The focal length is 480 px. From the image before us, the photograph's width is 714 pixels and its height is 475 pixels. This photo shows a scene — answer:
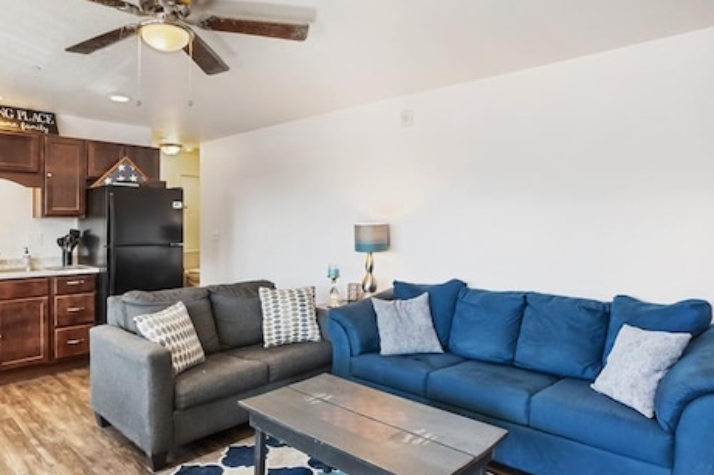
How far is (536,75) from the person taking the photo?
3629 mm

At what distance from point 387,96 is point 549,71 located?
1399 mm

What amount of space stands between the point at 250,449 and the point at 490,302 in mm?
1920

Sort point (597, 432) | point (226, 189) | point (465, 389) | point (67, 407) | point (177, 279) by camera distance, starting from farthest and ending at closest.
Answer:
point (226, 189) → point (177, 279) → point (67, 407) → point (465, 389) → point (597, 432)

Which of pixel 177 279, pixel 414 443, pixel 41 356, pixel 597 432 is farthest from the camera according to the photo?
pixel 177 279

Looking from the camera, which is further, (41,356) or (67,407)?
(41,356)

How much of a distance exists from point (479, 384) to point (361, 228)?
1.83m

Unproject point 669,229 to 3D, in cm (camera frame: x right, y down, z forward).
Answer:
(195, -5, 311)

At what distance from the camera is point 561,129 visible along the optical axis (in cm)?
352

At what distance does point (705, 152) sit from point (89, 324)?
5.14 meters

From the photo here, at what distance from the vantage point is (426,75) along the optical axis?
3784 mm

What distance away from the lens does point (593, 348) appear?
9.81 feet

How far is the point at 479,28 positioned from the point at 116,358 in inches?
118

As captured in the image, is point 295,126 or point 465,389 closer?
point 465,389

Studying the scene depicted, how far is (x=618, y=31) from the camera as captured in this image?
2.99m

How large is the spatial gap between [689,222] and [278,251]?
390 centimetres

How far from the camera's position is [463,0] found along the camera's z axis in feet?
8.35

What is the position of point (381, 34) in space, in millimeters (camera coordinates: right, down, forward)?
(146, -1250, 2980)

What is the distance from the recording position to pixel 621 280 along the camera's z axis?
3270mm

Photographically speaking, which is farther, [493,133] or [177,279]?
[177,279]

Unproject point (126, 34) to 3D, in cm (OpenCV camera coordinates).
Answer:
(-115, -101, 233)

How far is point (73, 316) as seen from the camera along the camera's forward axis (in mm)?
4427

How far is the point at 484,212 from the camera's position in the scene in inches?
153
